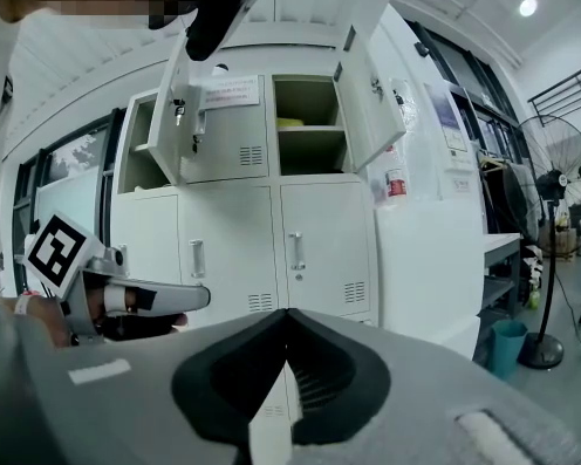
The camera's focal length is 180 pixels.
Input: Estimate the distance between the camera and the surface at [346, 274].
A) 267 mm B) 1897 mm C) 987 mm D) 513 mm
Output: D
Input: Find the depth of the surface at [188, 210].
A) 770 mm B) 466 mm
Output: B
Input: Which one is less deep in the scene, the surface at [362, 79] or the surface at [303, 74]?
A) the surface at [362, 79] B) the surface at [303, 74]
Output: A
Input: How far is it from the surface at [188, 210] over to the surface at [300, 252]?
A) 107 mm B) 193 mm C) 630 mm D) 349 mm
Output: D
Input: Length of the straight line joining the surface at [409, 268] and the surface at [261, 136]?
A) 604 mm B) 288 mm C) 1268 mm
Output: A
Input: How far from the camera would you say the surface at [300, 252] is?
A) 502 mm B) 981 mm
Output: A
